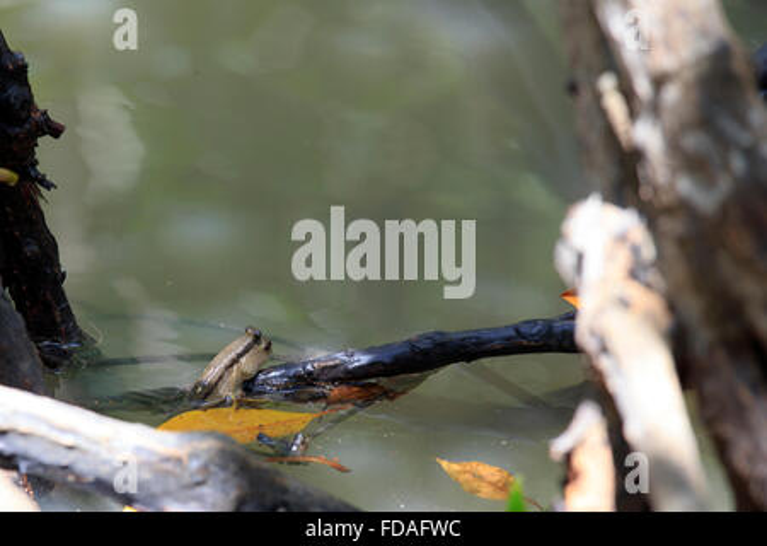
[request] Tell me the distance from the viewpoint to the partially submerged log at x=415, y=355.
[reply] approximately 74.9 centimetres
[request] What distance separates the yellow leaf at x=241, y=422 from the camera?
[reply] approximately 71.8 centimetres
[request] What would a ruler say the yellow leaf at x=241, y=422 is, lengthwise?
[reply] approximately 8.8 centimetres
